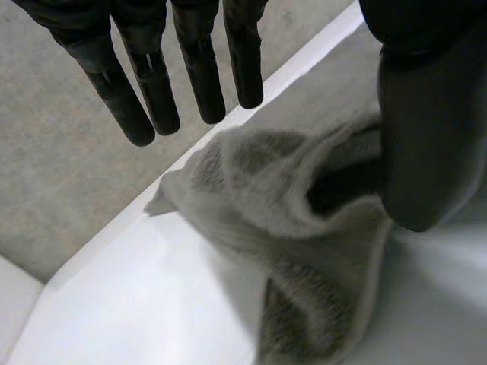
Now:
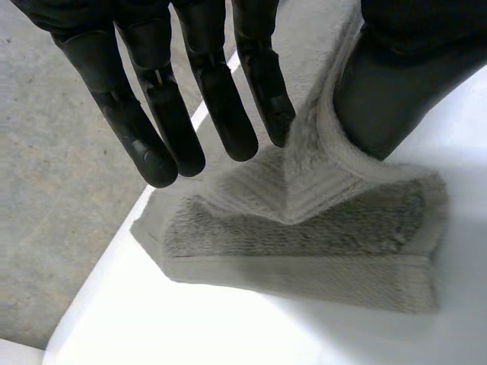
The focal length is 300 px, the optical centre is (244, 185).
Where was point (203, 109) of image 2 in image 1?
[238, 112]
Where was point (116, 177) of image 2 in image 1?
[144, 153]
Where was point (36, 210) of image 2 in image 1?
[68, 164]
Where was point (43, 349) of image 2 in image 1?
[45, 283]
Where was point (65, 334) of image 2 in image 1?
[64, 278]
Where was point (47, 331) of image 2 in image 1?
[51, 270]
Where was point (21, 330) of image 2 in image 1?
[31, 262]
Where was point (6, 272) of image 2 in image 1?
[31, 210]
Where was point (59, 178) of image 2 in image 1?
[95, 141]
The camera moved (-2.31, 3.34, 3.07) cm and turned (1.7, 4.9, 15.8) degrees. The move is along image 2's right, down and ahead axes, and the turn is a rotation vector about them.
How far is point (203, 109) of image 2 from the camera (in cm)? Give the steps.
Same point in image 1: (238, 112)
Lens distortion: small
Without the rotation = (238, 112) rotated by (-1.7, -4.9, -15.8) degrees = (194, 129)
Disparity in y = 129 - 109 = 20 px
Pixels from centre = 129 - 185 = -56 px
Depth = (focal length × move down - pixels from centre × move ahead) / disparity = (300 × 3.34 - (-56) × 3.07) / 20 = (1002 - (-171.92)) / 20 = 1173.92 / 20 = 58.7 cm
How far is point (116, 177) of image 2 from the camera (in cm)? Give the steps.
Same point in image 1: (144, 153)
Lens distortion: small
Without the rotation = (144, 153) rotated by (-1.7, -4.9, -15.8) degrees = (111, 194)
Disparity in y = 194 - 177 = 17 px
Pixels from centre = 194 - 185 = 9 px
Depth = (focal length × move down - pixels from centre × move ahead) / disparity = (300 × 3.34 - 9 × 3.07) / 17 = (1002 - 27.63) / 17 = 974.37 / 17 = 57.3 cm
